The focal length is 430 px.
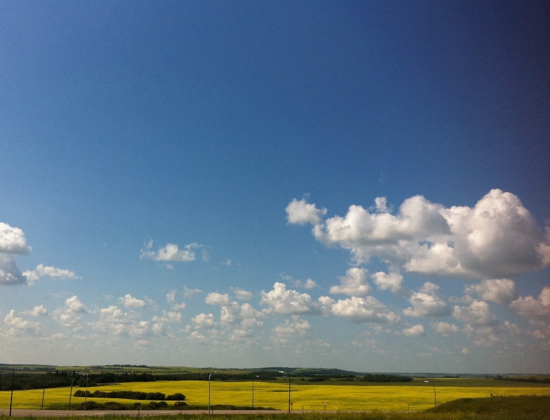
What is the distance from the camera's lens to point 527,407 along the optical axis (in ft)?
163

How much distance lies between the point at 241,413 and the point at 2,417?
125ft

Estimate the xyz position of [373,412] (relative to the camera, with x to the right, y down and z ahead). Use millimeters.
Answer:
(14286, 29406, 63094)

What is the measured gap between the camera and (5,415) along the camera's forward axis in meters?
79.6

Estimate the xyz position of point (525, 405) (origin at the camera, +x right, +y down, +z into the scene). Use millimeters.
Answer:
(29806, 23285, 51719)

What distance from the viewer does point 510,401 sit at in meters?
60.0

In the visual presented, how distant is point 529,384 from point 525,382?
0.91m

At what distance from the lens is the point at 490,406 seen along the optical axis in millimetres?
61406

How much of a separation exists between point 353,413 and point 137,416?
3352cm

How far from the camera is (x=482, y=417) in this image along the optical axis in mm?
46875

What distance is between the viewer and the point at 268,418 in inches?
2168

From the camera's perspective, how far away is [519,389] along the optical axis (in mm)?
65500

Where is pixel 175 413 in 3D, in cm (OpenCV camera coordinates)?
(-1777, 3646, 7756)

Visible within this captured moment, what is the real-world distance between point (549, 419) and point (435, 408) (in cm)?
3960

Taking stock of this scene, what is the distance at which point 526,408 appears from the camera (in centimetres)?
4959

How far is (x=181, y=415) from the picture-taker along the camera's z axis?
65625 millimetres
